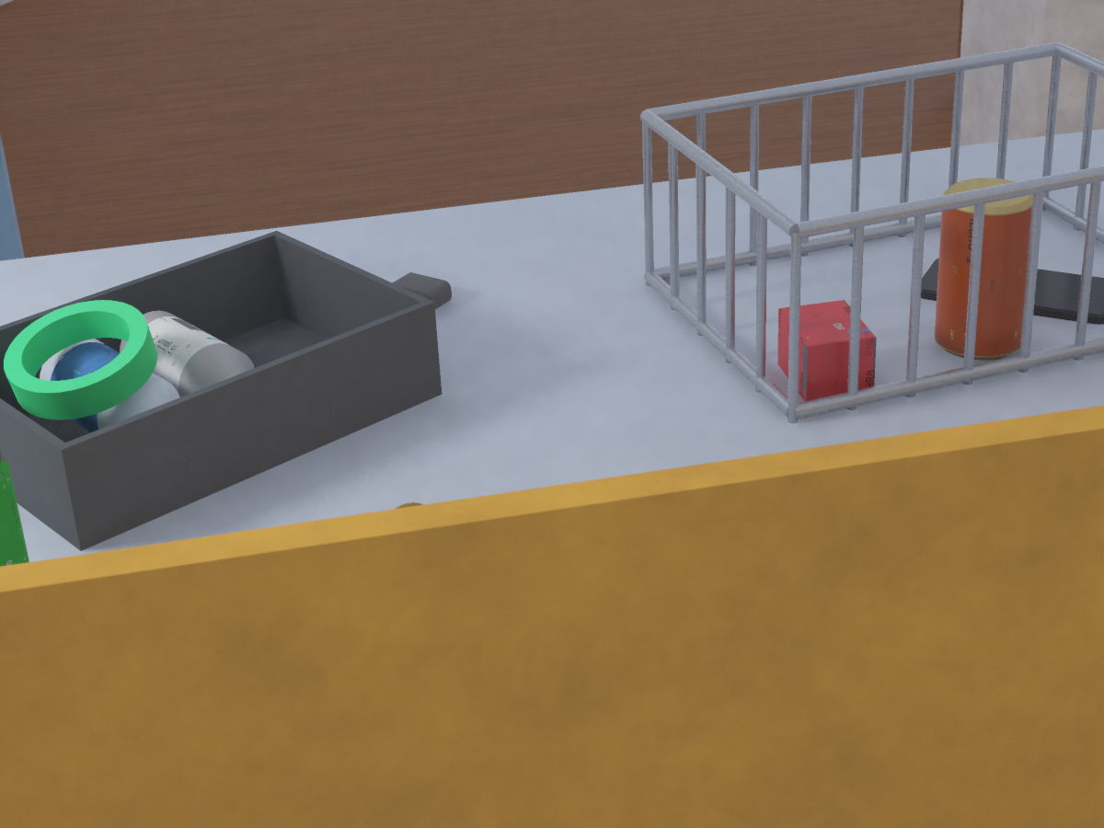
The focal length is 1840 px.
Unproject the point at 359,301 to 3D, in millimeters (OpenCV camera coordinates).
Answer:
(-146, -85, 1389)

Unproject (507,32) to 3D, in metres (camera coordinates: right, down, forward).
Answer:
(-0.113, -0.962, 4.641)

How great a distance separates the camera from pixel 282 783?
2.681 ft

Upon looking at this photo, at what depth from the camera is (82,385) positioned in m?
1.23

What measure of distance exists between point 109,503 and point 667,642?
499mm

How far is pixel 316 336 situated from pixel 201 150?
2.62 meters

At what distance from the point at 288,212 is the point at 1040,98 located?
1552mm

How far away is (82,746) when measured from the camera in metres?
0.79

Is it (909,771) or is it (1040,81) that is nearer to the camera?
(909,771)

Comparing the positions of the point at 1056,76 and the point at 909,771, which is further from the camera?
the point at 1056,76

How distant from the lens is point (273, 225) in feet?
11.68

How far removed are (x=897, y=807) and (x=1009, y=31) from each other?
6.700 ft

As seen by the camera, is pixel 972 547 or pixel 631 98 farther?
pixel 631 98

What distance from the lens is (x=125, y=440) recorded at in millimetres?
1182

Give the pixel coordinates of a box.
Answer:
(826, 350)

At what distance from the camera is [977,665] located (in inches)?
34.29

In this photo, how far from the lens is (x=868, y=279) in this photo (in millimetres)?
1507

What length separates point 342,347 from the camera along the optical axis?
128.0 cm
